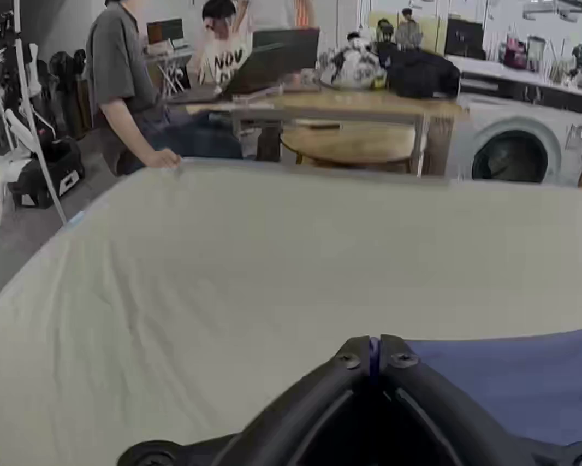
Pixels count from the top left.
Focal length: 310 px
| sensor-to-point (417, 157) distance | 112.1 centimetres |
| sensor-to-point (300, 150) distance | 135.7 centimetres |
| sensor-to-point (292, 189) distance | 79.5 centimetres |
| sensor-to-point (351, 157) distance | 125.9 centimetres |
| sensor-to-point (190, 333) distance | 44.7 centimetres |
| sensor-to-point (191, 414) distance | 34.3 centimetres |
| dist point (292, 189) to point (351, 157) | 56.5 centimetres |
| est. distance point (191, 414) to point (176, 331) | 13.7 centimetres |
